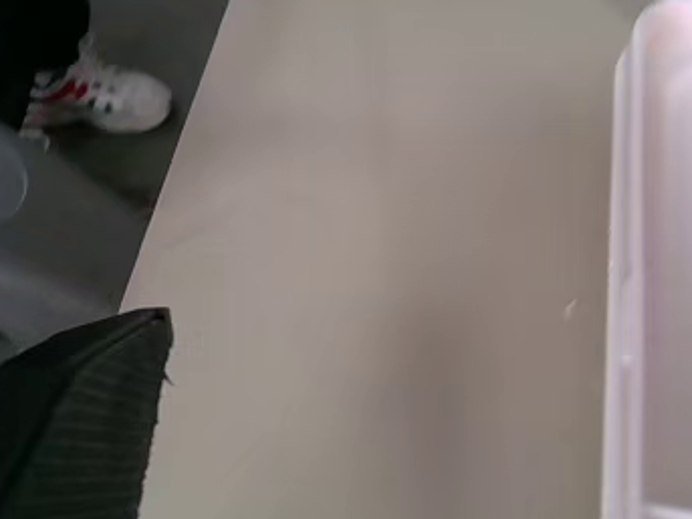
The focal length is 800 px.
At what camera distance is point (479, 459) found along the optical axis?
166 mm

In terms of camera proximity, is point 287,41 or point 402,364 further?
point 287,41

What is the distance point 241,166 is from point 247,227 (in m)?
0.02

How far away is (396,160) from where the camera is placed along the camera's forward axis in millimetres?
216

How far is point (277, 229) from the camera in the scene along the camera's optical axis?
8.15 inches

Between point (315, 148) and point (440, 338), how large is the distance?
6.8 cm

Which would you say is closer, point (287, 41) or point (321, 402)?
point (321, 402)

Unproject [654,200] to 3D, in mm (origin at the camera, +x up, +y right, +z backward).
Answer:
(15, 77, -195)

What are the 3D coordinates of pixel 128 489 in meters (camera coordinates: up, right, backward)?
(-0.024, -0.023, -0.085)

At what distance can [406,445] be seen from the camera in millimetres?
169

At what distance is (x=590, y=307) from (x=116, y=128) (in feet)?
3.04

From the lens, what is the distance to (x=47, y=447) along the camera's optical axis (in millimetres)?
66

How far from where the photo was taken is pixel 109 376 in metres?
0.08

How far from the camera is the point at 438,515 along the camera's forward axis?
159 mm

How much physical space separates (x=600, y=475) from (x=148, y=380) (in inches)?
4.14

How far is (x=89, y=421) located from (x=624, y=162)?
15.5 cm

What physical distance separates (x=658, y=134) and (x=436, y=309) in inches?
3.07

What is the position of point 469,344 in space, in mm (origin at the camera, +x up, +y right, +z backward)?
(-19, 28, -182)

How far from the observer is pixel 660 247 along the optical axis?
18.7 cm

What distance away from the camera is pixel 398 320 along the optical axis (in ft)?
0.62
